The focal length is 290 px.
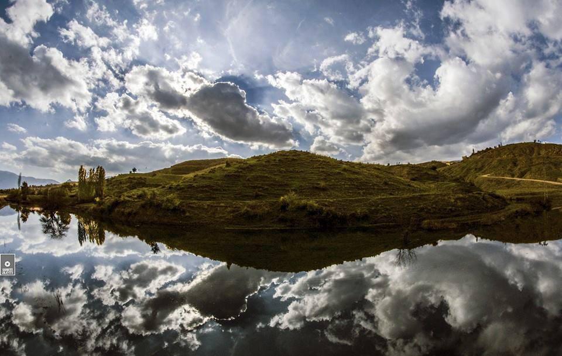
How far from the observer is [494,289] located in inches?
912

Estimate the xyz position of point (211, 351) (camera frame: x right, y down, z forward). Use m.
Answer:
(-3.56, 8.81, 14.85)

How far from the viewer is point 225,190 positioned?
68500mm

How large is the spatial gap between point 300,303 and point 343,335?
5.07 m

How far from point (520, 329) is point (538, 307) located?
15.4ft

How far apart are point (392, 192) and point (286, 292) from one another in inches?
2157

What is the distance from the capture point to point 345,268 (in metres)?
29.2

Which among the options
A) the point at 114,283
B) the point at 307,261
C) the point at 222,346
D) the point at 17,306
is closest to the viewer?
the point at 222,346

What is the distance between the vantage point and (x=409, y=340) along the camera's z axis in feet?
51.9

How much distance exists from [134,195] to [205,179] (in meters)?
16.6

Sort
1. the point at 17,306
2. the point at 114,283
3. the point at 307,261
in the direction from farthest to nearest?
the point at 307,261 > the point at 114,283 > the point at 17,306

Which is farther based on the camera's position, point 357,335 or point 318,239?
point 318,239

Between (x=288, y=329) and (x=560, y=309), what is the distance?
18638 millimetres

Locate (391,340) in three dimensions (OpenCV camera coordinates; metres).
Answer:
(6.00, 8.81, 15.80)

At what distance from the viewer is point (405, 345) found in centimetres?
1534

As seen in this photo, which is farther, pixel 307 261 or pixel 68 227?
pixel 68 227

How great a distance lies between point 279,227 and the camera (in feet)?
171

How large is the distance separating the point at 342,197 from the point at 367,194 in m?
6.73

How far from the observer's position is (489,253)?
3412cm

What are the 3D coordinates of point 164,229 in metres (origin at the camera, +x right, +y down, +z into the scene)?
(-20.97, 9.30, 52.69)

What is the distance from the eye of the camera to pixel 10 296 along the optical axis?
21.7 meters

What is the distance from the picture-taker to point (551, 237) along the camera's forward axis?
1746 inches

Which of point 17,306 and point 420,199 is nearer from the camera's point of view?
point 17,306
